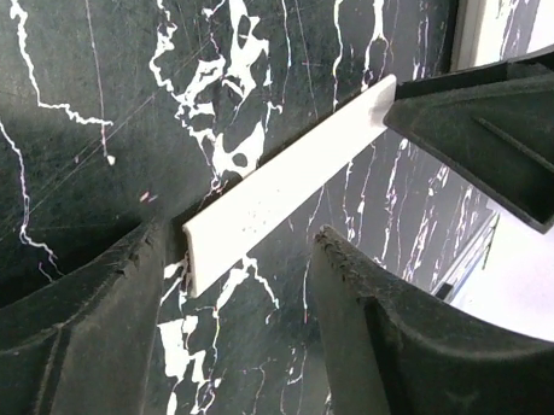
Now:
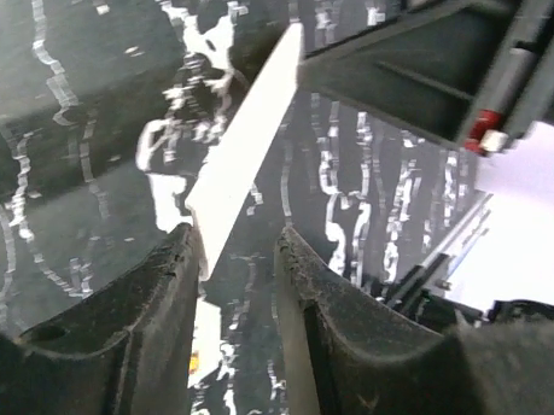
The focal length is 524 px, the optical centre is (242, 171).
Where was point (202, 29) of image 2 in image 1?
[231, 145]
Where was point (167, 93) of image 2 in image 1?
[185, 231]
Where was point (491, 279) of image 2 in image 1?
[488, 297]
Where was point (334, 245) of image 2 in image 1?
hidden
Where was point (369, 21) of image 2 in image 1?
[412, 79]
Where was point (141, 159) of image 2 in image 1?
hidden
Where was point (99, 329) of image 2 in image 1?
on the gripper
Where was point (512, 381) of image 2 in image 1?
on the gripper
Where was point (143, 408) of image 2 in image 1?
on the gripper
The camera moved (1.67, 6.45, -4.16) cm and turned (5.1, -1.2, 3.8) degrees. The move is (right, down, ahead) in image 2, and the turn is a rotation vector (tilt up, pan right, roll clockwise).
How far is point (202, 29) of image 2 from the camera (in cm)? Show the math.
Match in image 1: (231, 145)
Lens distortion: small
Without the rotation = (231, 145) rotated by (-5.1, 1.2, -3.8) degrees = (242, 192)
Shift in y = 192 - 29 = 163 px
Pixels from centre = 192 - 171 = 21 px
Depth = (focal length × move down - pixels from centre × move ahead) / shift = (524 × 6.45 - 21 × (-4.16)) / 163 = (3379.8 - (-87.36)) / 163 = 3467.16 / 163 = 21.3 cm
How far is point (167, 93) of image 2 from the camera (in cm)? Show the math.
Match in image 1: (185, 231)
Lens distortion: small
Without the rotation = (185, 231) rotated by (-5.1, 1.2, -3.8) degrees = (201, 282)
Shift in y = 282 - 93 = 189 px
Pixels from centre = 282 - 171 = 111 px
Depth = (focal length × move down - pixels from centre × move ahead) / shift = (524 × 6.45 - 111 × (-4.16)) / 189 = (3379.8 - (-461.76)) / 189 = 3841.56 / 189 = 20.3 cm
